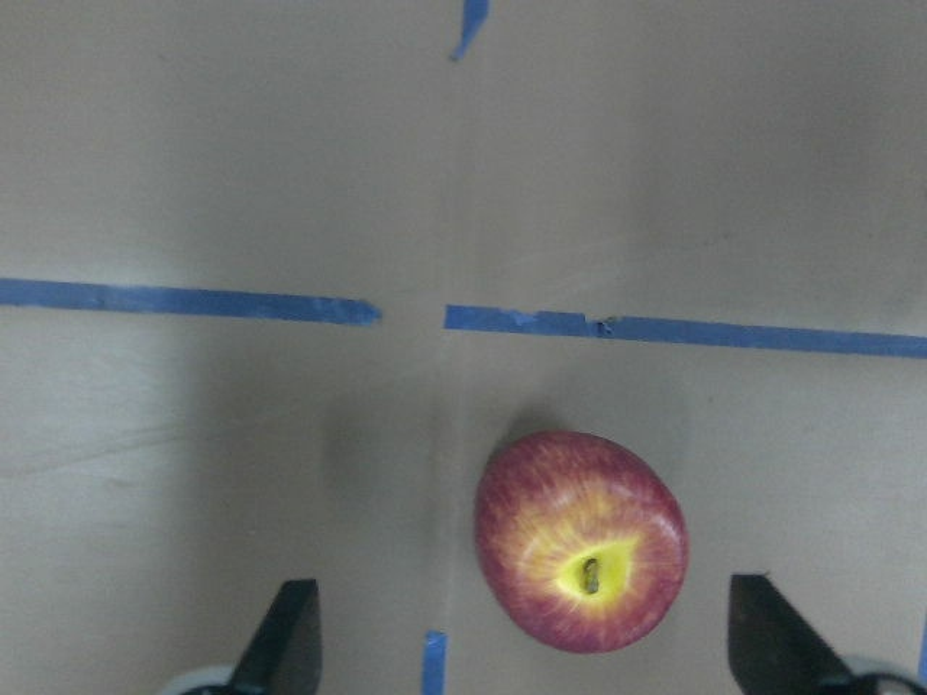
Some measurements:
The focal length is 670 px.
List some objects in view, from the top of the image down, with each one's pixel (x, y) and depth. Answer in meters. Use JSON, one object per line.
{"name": "blue tape strip", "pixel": [22, 293], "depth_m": 0.251}
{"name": "blue tape strip", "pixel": [456, 317], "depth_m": 0.275}
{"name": "red apple", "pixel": [580, 542], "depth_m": 0.227}
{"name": "blue tape strip", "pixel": [435, 646], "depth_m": 0.293}

